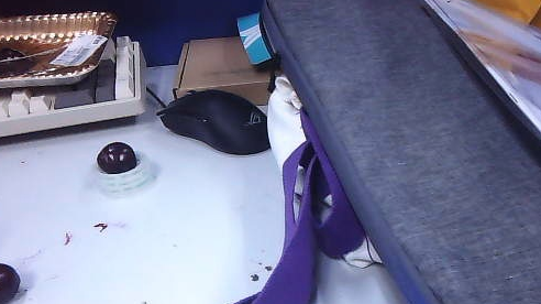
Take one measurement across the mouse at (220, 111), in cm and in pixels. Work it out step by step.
Real span ≈ 5.4 cm
Edges: (208, 144), (228, 93)
Span in pixels = √((228 − 208)² + (144 − 93)²) = 55 px
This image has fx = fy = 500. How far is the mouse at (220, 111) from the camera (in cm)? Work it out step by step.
Depth = focal length × real span ÷ span in pixels = 500 × 5.4 ÷ 55 = 49.1 cm
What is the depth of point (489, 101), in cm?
33.5
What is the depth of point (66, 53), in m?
0.51
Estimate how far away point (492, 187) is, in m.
0.27
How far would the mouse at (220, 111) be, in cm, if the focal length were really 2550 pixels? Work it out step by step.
Depth = focal length × real span ÷ span in pixels = 2550 × 5.4 ÷ 55 = 250.4 cm
